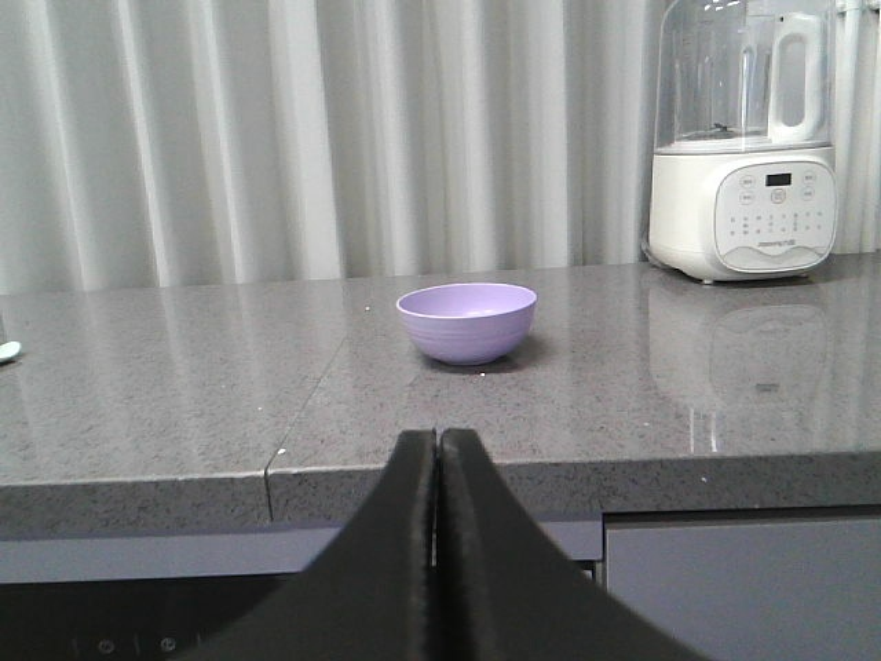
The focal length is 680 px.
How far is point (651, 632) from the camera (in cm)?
6.3
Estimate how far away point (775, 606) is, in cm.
47.3
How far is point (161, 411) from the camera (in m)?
0.579
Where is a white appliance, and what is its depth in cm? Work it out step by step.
Pixel: (745, 205)
Edge pixels: (655, 141), (829, 141)
Apparent span = 829 - 655 = 174 px
Actual span ~ 21.7 cm
Depth = focal length * actual span / apparent span = 680 * 21.7 / 174 = 84.8 cm
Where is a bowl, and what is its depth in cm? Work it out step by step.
Pixel: (465, 322)
Edge pixels: (404, 323), (530, 323)
Apparent span = 530 - 404 = 126 px
Actual span ~ 11.3 cm
Depth = focal length * actual span / apparent span = 680 * 11.3 / 126 = 61.0 cm
